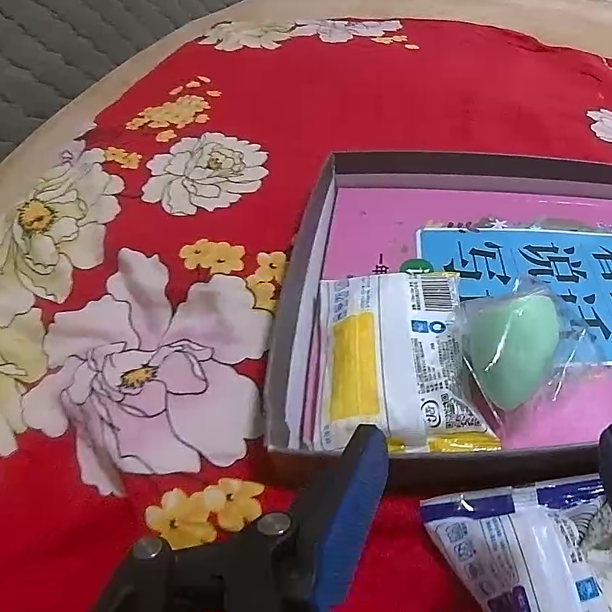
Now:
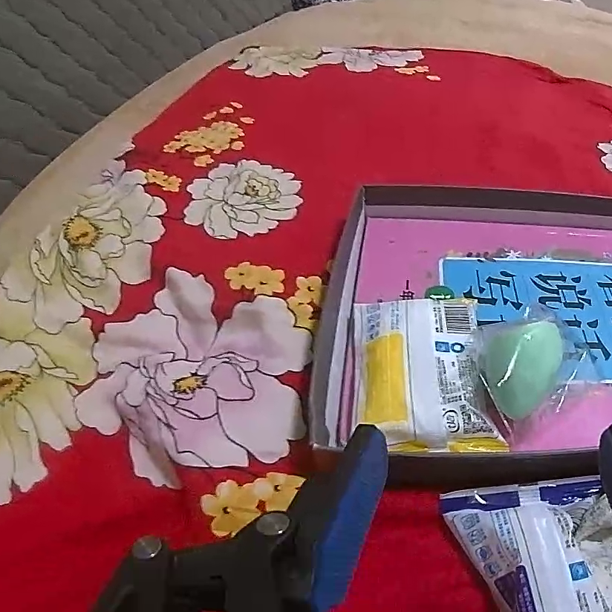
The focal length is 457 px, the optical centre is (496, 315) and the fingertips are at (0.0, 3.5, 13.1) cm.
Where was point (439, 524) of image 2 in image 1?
[421, 536]
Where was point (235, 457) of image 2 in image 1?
[184, 460]
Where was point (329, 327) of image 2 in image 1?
[291, 308]
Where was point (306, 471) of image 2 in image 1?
[264, 477]
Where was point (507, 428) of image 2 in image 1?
[497, 420]
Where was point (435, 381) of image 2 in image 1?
[412, 366]
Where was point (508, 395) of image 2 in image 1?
[497, 381]
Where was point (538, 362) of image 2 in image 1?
[531, 341]
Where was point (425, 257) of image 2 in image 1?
[401, 228]
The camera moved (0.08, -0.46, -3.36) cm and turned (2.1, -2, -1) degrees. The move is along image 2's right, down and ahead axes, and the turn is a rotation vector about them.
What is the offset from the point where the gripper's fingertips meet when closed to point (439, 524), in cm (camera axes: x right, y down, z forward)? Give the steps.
In image 1: (421, 536)
Lens distortion: significant, but it mostly cancels in the depth
With the camera's turn undone = (421, 536) rotated by (-2.1, 2, 1) degrees = (432, 555)
Parallax in y = 555 - 524 = 31 px
Pixels from centre = 555 - 315 = 240 px
Depth = (focal length * move down - pixels from centre * move ahead) / parallax = (457 * (-0.46) - 240 * (-3.36)) / 31 = (-210.22 - (-806.4)) / 31 = 596.18 / 31 = 19.2 cm
Right of the camera: about -2.6 cm
Down from the camera: about 9.5 cm
From the fingertips = (right, down, depth) - fingertips = (-2.6, 9.5, 19.2) - (0.0, 3.5, 13.1) = (-2.6, 6.0, 6.1) cm
If I closed now, would that point be between the fingertips? no
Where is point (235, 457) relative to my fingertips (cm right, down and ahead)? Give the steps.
In image 1: (184, 460)
Lens distortion: too large to triangulate
Estimated depth: about 18.4 cm
Right of the camera: about -12.4 cm
Down from the camera: about 6.7 cm
From the fingertips = (right, down, depth) - fingertips = (-12.4, 6.7, 18.4) - (0.0, 3.5, 13.1) = (-12.4, 3.2, 5.3) cm
If I closed now, would that point be between the fingertips? no
